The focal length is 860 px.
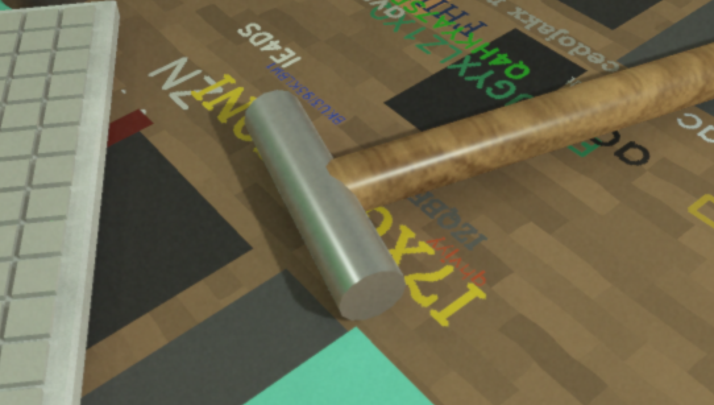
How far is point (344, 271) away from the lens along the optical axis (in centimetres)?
31.1

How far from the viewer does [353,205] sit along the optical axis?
0.33 metres

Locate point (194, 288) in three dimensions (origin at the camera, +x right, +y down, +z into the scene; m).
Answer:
(-0.064, 0.034, 0.335)

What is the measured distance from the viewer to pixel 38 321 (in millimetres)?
304

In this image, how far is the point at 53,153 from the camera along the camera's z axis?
1.195 feet

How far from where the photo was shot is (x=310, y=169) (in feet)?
1.12

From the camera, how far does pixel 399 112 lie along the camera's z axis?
40.5 cm

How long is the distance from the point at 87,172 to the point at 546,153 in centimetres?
20.1

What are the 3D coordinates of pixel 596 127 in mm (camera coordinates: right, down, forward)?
(103, -32, 376)

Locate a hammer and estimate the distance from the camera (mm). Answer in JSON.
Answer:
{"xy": [502, 141], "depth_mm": 361}

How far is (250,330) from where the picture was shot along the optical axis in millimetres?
322

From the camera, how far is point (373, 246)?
0.32m
